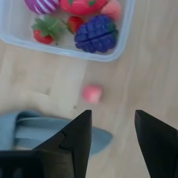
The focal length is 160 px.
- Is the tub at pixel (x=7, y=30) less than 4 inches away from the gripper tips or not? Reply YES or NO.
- NO.
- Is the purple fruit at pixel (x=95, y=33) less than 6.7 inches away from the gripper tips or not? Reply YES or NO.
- YES.
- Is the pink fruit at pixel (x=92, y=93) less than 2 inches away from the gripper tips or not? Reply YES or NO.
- NO.
